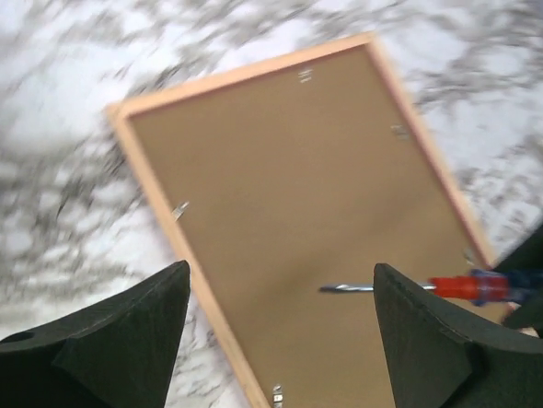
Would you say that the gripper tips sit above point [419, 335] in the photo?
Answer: yes
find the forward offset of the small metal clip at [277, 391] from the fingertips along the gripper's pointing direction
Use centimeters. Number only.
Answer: 1.7
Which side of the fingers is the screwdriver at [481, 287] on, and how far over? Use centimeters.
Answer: right by 10.3
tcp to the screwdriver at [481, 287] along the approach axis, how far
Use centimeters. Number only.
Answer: 1.4
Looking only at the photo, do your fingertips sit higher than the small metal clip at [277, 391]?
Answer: yes
